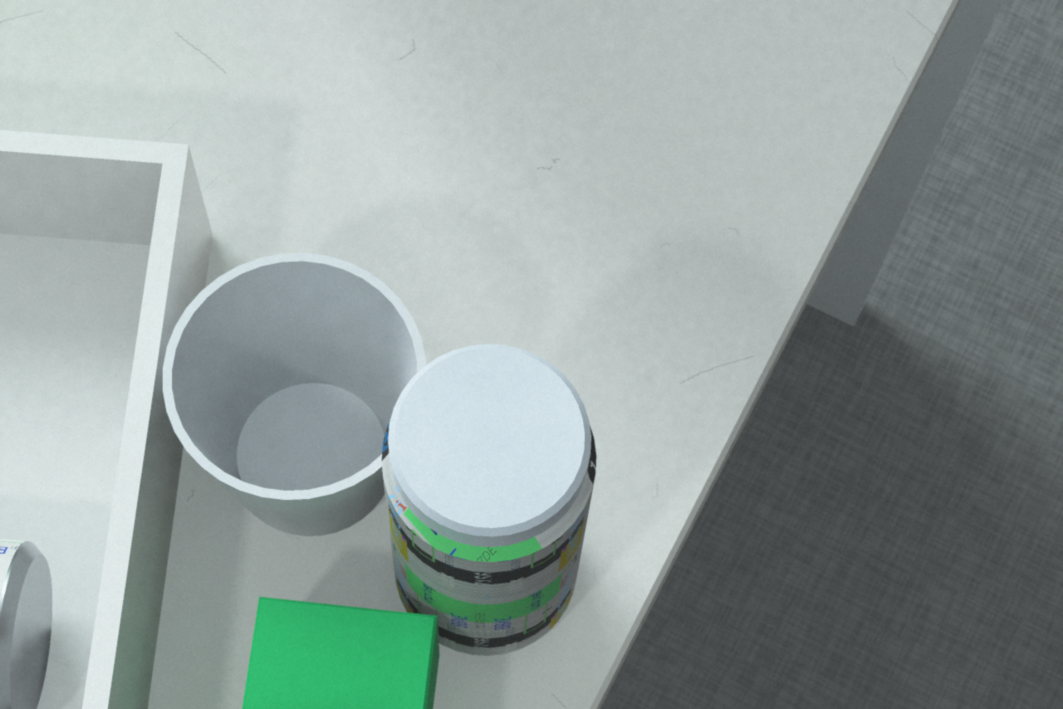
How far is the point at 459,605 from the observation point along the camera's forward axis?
0.689 meters

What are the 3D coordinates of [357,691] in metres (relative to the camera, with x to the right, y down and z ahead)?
(-0.056, 0.108, 0.691)

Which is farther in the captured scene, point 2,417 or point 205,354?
point 2,417

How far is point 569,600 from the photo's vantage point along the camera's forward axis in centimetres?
75.2

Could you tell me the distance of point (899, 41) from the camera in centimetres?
84.8

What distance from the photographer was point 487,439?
24.73 inches

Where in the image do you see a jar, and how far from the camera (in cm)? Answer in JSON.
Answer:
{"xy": [488, 496], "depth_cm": 62.2}

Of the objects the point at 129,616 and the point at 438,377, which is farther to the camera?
the point at 129,616

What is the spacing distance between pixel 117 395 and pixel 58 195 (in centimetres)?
7.5

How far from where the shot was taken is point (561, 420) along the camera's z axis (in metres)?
0.631

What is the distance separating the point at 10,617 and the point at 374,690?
4.66 inches

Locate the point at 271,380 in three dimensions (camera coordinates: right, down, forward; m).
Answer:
(-0.093, 0.009, 0.776)

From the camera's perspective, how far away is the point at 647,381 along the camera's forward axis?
31.26 inches

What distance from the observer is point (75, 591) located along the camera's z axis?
75.7 cm

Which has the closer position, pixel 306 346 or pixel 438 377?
pixel 438 377

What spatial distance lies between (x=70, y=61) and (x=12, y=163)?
0.100 metres

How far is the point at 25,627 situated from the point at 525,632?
165mm

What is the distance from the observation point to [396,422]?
24.77 inches
